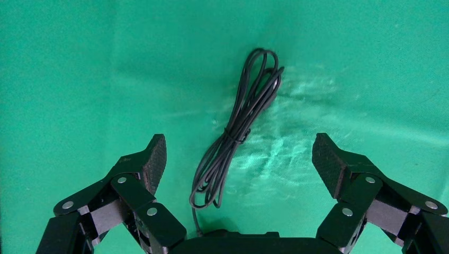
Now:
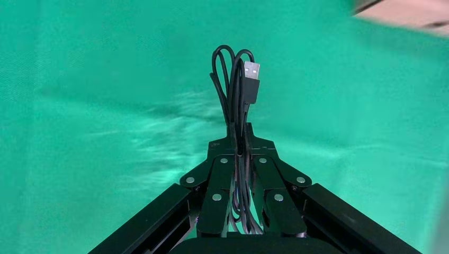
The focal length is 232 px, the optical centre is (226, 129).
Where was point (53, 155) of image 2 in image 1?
[130, 136]
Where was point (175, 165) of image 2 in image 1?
[257, 150]
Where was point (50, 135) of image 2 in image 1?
[127, 115]
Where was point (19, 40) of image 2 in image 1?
[97, 10]
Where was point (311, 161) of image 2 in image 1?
[412, 148]
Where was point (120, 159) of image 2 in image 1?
[198, 141]
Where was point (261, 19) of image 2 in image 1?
out of view
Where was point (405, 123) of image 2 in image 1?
out of view
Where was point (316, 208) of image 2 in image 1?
on the gripper
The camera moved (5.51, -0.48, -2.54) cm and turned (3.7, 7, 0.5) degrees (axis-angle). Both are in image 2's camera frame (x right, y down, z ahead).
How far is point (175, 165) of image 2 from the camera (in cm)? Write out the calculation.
Match in image 1: (257, 150)
Lens distortion: small
Corrected for the turn = (257, 150) rotated by (-3.7, -7, -0.5) degrees = (229, 165)
Disparity in x = 229 − 175 = 54 px
Pixels from centre = 229 − 226 = 3 px
Depth = (focal length × move right − pixels from centre × move ahead) / disparity = (232 × 5.51 − 3 × (-2.54)) / 54 = (1278.32 − (-7.62)) / 54 = 1285.94 / 54 = 23.8 cm
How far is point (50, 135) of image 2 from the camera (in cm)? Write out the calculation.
Match in image 1: (127, 115)
Lens distortion: small
Corrected for the turn = (127, 115) rotated by (-3.7, -7, -0.5) degrees = (92, 131)
Disparity in x = 92 − 50 = 42 px
Pixels from centre = 92 − 226 = -134 px
Depth = (focal length × move right − pixels from centre × move ahead) / disparity = (232 × 5.51 − (-134) × (-2.54)) / 42 = (1278.32 − 340.36) / 42 = 937.96 / 42 = 22.3 cm
